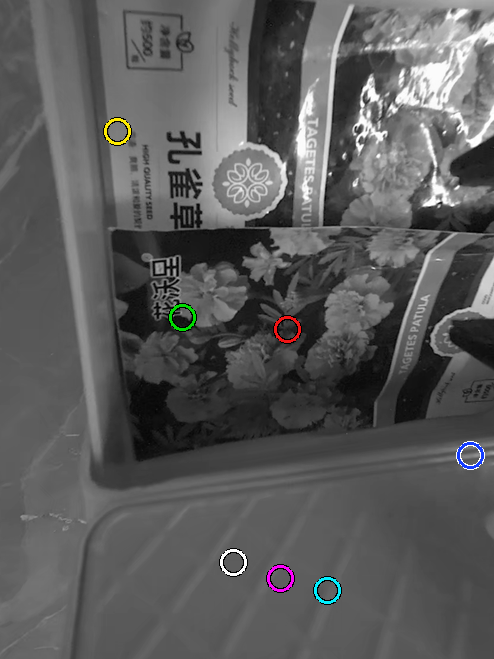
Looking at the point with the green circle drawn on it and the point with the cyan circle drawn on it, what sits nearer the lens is the point with the cyan circle drawn on it.
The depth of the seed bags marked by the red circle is 15.4 cm.
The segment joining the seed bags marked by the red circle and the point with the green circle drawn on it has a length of 3.8 cm.
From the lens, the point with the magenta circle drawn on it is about 8.4 cm away.
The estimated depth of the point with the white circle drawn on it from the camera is 8.6 cm.
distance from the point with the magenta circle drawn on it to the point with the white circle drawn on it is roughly 0.9 cm
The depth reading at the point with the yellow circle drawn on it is 11.2 cm.
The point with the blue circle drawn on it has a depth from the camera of 11.1 cm.
